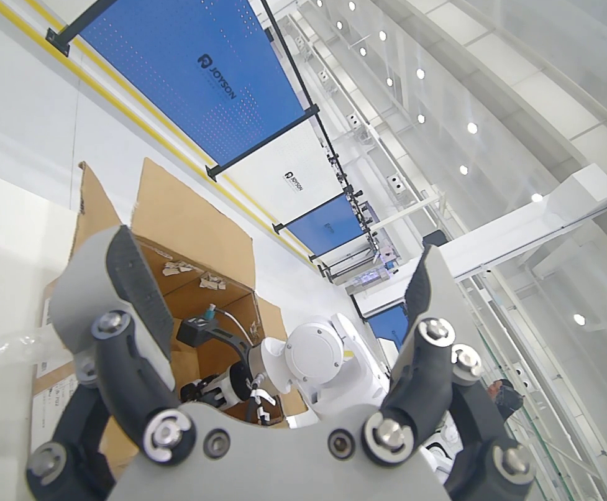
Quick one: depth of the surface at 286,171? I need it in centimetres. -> 311.5 cm
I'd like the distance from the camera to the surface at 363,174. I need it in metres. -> 8.860 m
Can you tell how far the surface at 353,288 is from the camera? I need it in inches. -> 281.3 in
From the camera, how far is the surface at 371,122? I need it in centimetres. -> 909.9 cm
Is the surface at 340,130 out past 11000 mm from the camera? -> no
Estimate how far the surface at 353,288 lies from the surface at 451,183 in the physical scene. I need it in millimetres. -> 4424 mm
